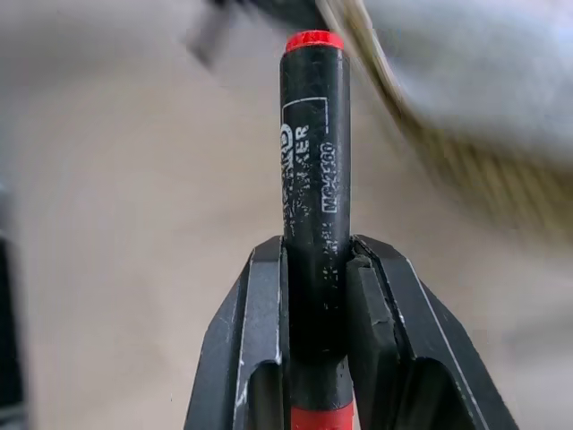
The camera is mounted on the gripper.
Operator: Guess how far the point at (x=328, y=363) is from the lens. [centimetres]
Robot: 8.1 centimetres
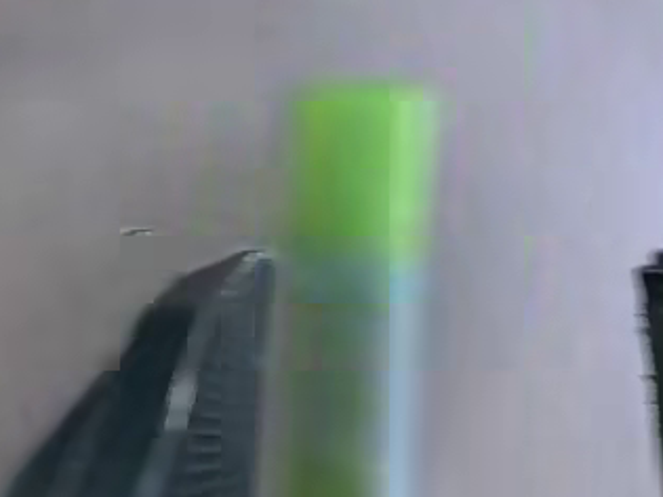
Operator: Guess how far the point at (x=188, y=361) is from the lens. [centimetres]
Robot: 7.4 centimetres
